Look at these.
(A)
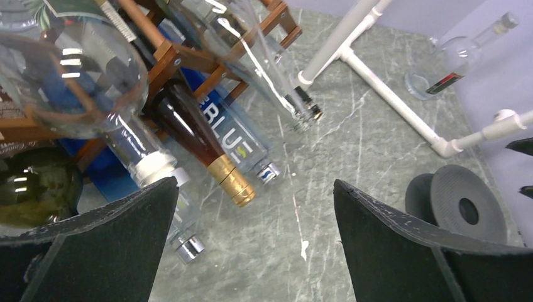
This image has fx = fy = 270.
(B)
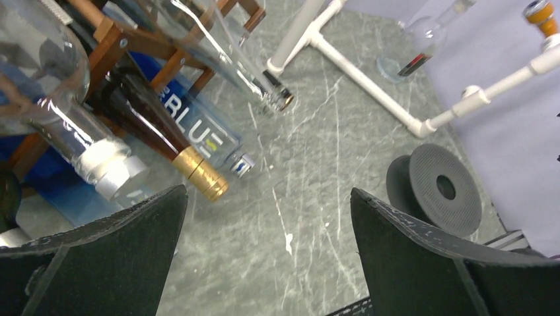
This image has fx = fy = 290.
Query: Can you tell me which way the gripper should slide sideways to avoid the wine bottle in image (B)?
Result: right
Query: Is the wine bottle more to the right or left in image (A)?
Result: left
